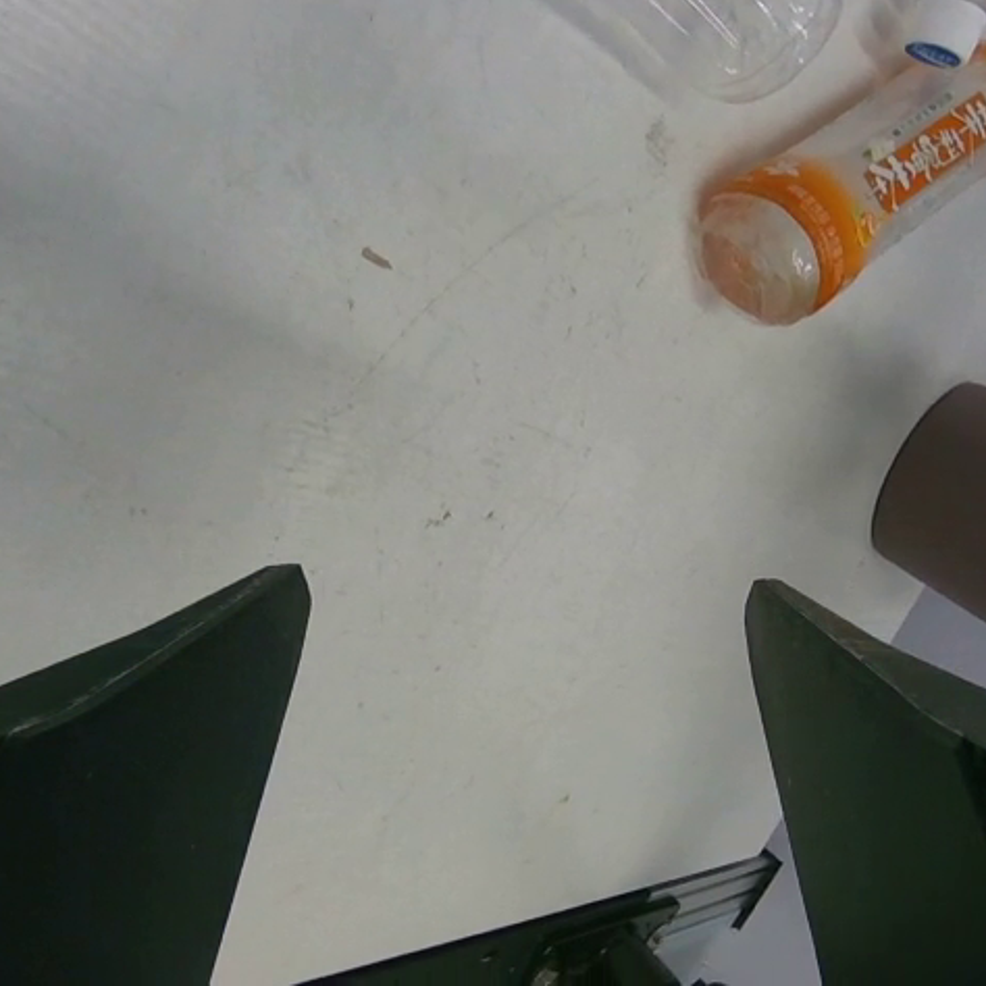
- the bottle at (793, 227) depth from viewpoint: 31.8 centimeters
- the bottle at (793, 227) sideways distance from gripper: Right by 9.7 centimeters
